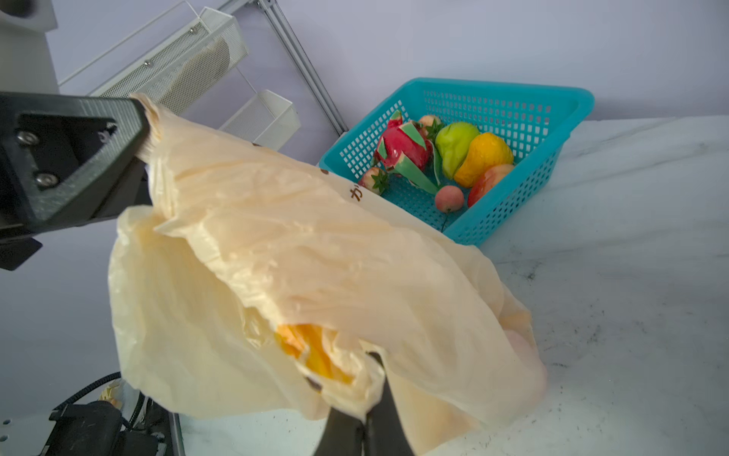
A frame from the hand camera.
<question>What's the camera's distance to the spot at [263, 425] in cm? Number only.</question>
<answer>34.8</answer>
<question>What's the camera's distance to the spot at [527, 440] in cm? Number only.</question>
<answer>21.8</answer>
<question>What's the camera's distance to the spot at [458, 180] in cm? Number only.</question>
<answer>40.8</answer>
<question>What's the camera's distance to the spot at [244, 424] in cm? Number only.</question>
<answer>36.3</answer>
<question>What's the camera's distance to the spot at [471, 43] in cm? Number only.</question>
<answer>42.7</answer>
